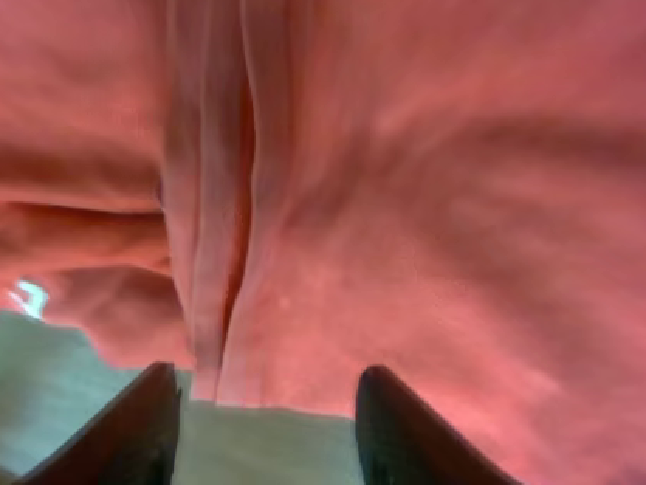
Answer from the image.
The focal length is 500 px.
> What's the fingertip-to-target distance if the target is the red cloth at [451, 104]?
7.7 centimeters
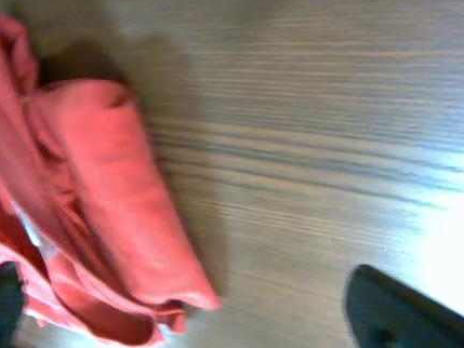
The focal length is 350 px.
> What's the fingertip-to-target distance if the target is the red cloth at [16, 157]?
13.9 centimeters
